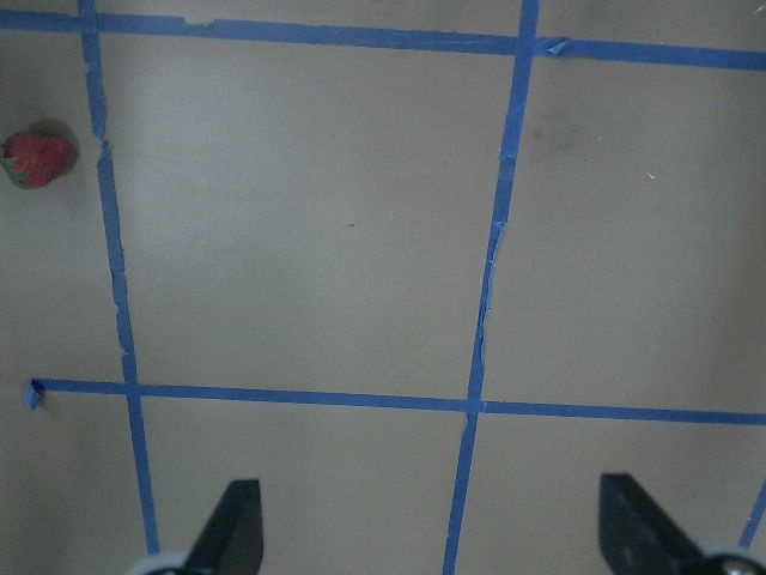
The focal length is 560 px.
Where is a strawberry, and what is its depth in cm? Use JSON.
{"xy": [36, 158], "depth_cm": 31.5}
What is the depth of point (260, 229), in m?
0.352
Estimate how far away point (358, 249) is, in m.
0.357
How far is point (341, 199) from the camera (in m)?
0.344
